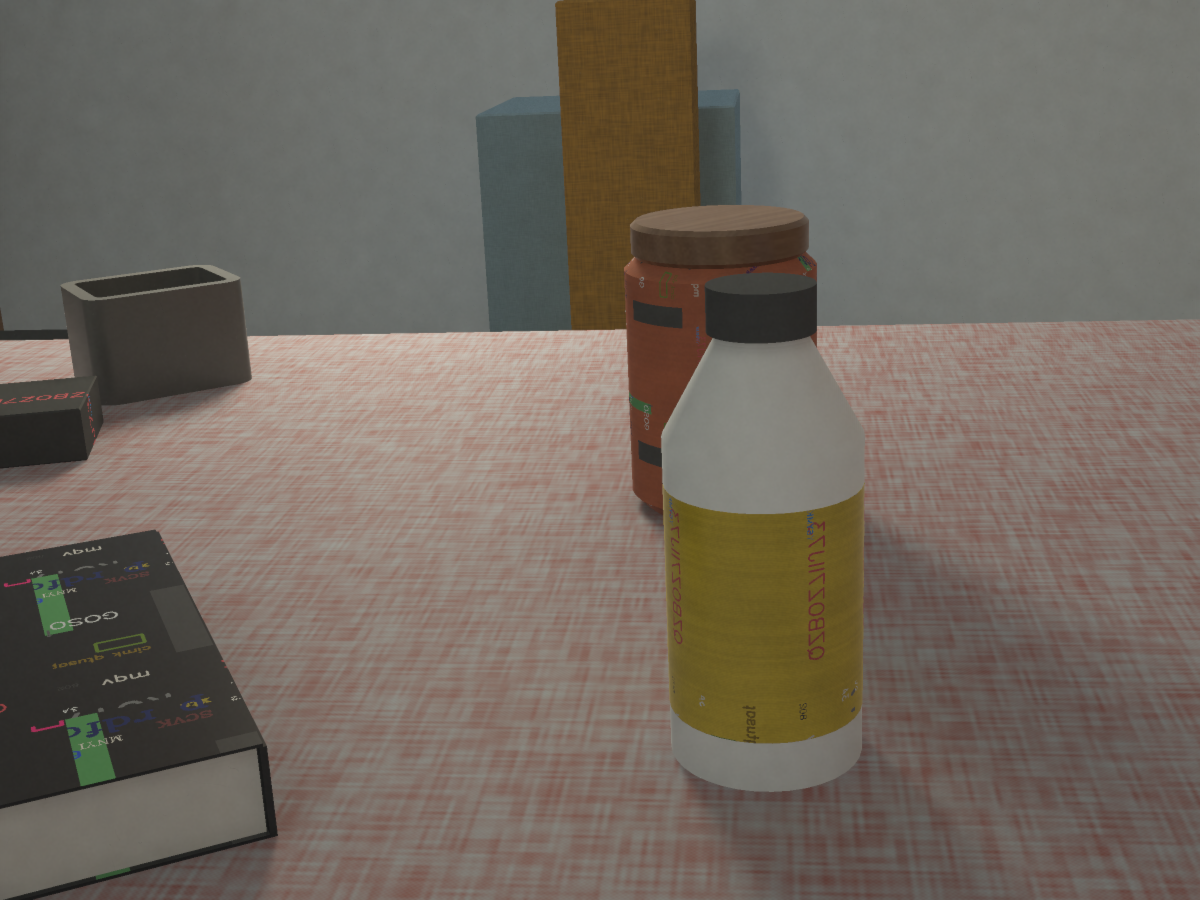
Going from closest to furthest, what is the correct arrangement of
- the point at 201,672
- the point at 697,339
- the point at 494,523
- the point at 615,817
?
the point at 615,817
the point at 201,672
the point at 697,339
the point at 494,523

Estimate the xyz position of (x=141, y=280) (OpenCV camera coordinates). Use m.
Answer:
(-0.277, -0.102, 0.905)

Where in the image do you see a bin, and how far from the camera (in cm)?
[158,332], 85.1 cm

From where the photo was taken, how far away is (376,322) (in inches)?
167.15

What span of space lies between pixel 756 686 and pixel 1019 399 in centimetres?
42.2

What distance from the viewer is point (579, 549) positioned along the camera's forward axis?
60.2 cm

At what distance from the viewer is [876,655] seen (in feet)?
1.630

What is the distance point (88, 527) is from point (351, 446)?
0.144 m

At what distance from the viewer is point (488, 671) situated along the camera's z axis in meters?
0.498

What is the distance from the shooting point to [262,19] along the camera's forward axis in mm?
4060

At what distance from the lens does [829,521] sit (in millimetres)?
398

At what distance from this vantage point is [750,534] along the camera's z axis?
1.295ft

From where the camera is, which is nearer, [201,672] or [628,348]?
[201,672]

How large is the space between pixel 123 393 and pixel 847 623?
558mm

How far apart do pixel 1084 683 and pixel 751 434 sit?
0.521 feet

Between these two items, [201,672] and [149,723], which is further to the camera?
[201,672]

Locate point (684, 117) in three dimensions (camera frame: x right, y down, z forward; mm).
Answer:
(151, -592, 2670)

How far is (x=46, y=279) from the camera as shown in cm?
447.3
